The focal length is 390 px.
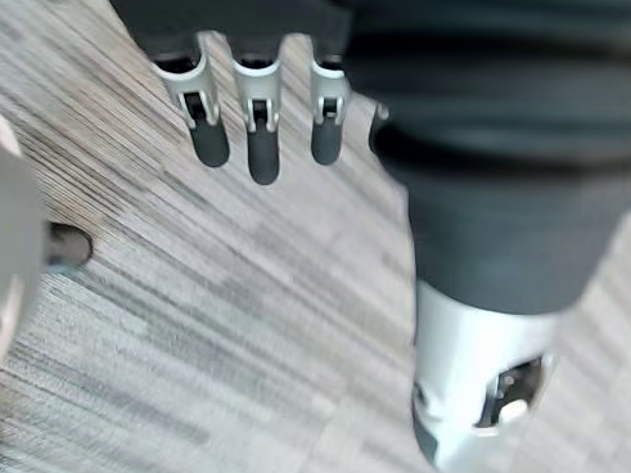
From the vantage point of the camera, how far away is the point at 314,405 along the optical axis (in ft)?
2.194

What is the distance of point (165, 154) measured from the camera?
561mm

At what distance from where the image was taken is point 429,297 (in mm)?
86

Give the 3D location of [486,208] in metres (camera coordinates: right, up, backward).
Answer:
(0.029, 0.005, -0.067)

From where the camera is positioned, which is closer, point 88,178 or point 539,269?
point 539,269

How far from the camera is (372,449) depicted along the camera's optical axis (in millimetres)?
721

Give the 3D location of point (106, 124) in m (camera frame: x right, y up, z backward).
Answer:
(-0.288, 0.154, -0.529)

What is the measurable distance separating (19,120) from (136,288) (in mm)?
260

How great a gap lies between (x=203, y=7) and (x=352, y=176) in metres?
0.629

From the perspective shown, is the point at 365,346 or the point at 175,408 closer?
the point at 175,408

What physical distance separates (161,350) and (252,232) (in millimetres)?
223

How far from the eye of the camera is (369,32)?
6.1cm

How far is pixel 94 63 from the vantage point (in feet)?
1.714

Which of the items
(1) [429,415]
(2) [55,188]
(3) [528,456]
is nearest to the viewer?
(1) [429,415]

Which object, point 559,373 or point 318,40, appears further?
point 559,373

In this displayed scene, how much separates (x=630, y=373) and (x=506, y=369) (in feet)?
4.438

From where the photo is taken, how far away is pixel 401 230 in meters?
0.742

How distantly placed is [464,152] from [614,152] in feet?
0.074

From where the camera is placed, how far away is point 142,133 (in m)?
0.548

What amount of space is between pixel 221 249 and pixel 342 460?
441 millimetres

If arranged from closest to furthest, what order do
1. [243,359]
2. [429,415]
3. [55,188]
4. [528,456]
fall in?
[429,415], [55,188], [243,359], [528,456]

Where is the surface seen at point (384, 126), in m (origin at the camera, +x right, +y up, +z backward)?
(0.013, 0.021, -0.073)

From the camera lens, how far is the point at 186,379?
0.578m
